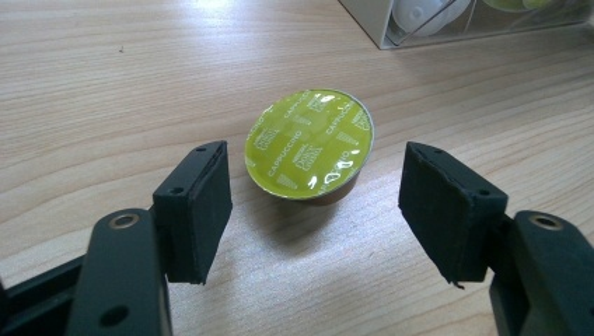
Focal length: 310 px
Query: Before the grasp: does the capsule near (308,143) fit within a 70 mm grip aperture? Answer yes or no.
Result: yes
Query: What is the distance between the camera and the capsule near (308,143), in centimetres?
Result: 11.9 cm
